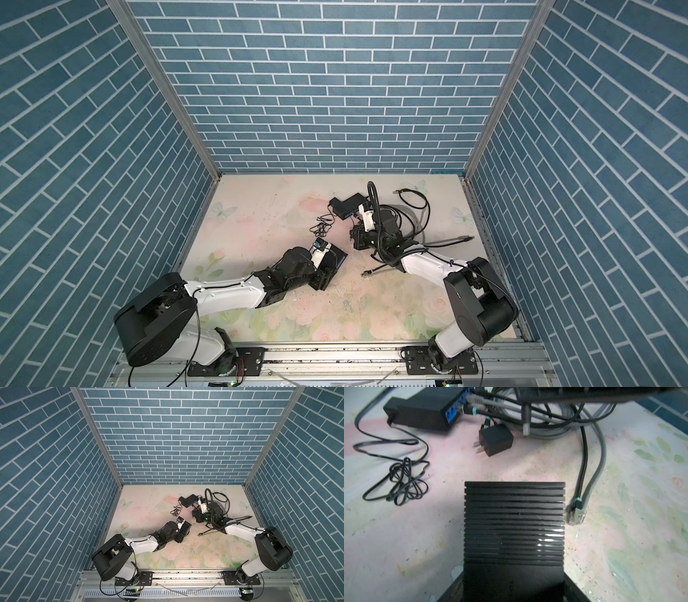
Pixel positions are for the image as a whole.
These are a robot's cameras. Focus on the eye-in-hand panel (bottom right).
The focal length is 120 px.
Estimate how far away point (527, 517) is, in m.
0.076
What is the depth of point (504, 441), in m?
0.204
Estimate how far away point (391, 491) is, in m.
0.167
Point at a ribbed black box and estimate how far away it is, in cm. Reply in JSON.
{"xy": [514, 521], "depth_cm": 7.6}
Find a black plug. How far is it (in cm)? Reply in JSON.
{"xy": [578, 504], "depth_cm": 18.4}
